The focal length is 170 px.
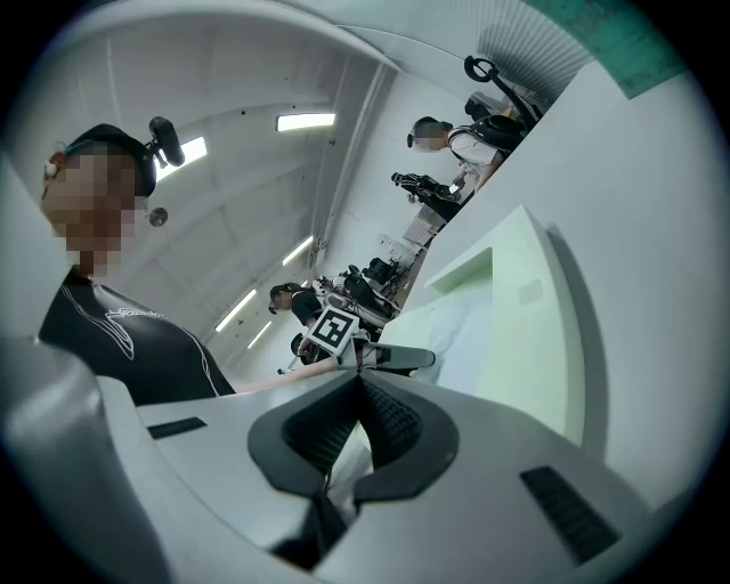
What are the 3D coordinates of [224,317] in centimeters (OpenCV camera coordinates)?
(-311.3, 62.6, 320.9)

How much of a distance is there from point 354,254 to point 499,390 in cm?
651.5

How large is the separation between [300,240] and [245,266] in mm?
2151

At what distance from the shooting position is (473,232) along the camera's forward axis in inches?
17.17

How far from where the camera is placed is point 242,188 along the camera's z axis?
8.874ft

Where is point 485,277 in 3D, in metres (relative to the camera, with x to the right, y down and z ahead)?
(0.204, -0.020, 0.256)

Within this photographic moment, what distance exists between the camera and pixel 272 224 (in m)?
4.13

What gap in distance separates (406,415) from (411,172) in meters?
4.55

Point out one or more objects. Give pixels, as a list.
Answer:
- folder (532, 307)

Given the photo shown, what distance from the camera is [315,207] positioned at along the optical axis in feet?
14.88

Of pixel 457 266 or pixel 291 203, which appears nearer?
pixel 457 266

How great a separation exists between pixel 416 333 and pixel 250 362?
7.05 m

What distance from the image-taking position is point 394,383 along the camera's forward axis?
0.09m

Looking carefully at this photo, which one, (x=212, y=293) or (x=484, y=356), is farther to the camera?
(x=212, y=293)

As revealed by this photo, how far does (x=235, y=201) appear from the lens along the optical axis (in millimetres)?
2748

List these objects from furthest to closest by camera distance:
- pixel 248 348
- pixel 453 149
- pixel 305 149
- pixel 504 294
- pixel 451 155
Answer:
pixel 248 348 > pixel 305 149 > pixel 451 155 > pixel 453 149 > pixel 504 294

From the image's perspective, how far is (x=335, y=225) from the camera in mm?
5834

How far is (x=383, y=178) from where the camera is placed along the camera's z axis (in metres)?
3.94
